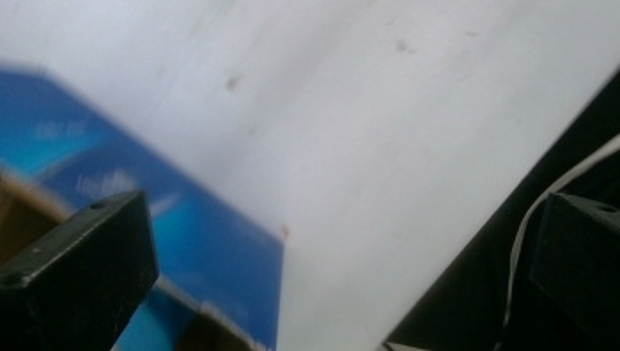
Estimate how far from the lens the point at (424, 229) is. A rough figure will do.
14 inches
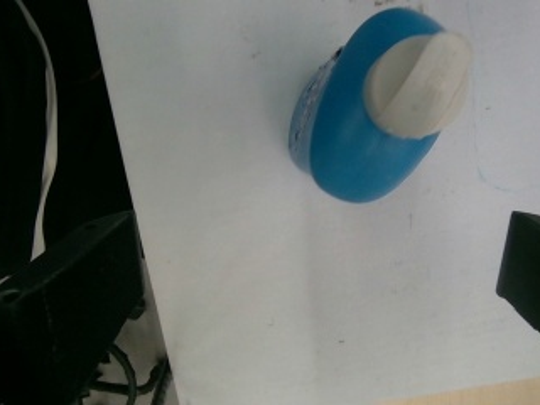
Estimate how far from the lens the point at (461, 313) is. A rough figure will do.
13 inches
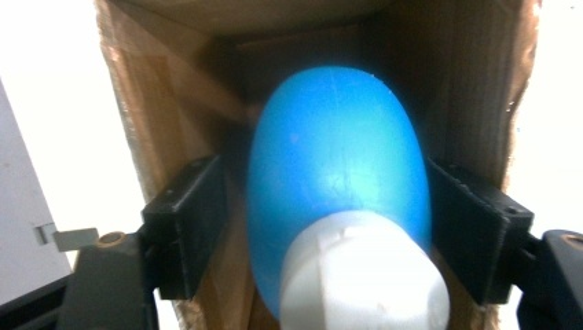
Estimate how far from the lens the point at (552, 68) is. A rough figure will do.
9 inches
